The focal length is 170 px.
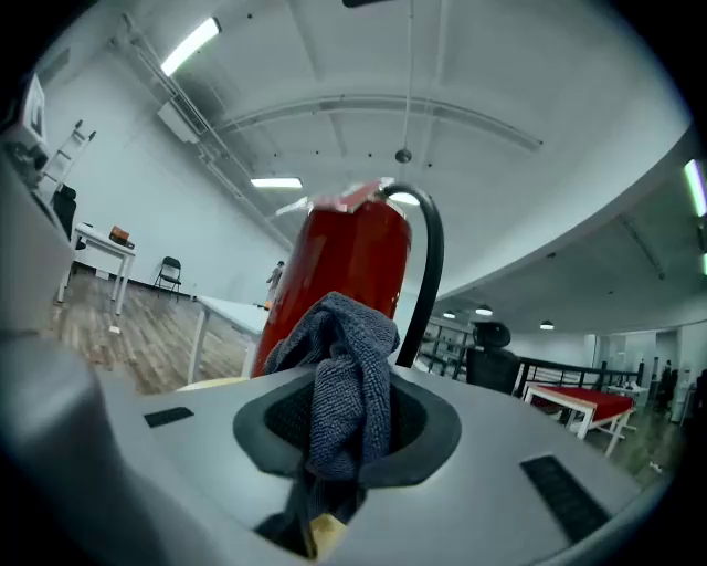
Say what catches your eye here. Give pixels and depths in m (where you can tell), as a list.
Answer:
- red can [341, 254]: 0.141 m
- cloth [348, 376]

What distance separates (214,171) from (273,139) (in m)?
1.46

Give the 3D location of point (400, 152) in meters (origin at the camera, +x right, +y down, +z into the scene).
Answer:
(0.569, -1.483, 1.607)

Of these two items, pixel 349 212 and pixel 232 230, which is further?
pixel 232 230

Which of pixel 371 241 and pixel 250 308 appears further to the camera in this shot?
pixel 250 308

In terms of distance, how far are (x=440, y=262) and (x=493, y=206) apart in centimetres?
353.1

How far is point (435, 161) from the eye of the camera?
7.416 feet

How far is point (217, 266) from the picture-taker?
12.257 ft

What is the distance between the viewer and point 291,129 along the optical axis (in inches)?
92.08

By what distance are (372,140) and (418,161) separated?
0.84 meters

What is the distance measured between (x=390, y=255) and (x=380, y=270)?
0.02 m

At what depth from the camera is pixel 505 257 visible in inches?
73.10

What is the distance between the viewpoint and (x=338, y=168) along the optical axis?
3.11 meters

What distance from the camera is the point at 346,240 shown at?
0.14m

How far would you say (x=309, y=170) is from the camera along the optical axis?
3.35 m

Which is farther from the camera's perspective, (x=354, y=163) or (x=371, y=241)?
(x=354, y=163)

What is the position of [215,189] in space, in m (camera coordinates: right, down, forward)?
(-3.251, -2.202, 3.086)

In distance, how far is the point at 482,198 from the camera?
2.51 meters
